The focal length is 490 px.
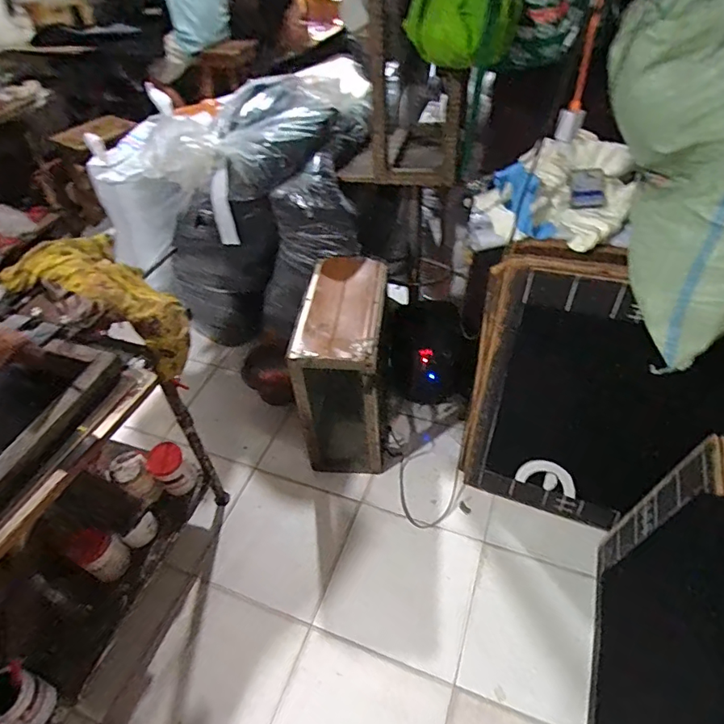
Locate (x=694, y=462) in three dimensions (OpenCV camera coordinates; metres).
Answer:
(0.728, 0.222, 1.098)

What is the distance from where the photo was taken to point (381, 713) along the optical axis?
1.21 metres

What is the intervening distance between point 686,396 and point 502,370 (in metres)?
0.46

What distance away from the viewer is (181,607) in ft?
4.68

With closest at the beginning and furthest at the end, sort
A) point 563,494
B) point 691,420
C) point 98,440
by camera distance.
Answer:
point 98,440, point 691,420, point 563,494

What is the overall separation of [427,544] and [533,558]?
31.1 cm

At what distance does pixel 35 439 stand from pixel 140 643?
80.7 cm

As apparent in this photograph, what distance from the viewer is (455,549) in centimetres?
150.8

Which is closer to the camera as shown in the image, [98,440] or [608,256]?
[98,440]

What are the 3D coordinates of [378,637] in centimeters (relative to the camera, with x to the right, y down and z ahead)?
(4.5, 76.4, 134.7)

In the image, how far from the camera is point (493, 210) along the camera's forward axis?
1.30 meters

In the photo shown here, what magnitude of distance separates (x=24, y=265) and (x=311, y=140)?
913mm

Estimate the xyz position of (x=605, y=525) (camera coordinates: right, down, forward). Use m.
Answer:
(0.721, 0.484, 1.471)

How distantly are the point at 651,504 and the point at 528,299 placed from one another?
1.949 ft

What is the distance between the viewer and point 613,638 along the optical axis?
1199 millimetres

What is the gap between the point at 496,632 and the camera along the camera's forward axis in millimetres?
1342

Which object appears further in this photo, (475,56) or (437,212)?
(437,212)

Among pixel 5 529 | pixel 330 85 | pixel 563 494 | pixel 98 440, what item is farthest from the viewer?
pixel 330 85

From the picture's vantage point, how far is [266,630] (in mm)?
1356

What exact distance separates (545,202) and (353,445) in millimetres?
963

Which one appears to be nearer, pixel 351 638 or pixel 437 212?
pixel 351 638

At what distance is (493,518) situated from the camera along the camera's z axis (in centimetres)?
155.9

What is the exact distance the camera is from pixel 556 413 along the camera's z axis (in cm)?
146.3
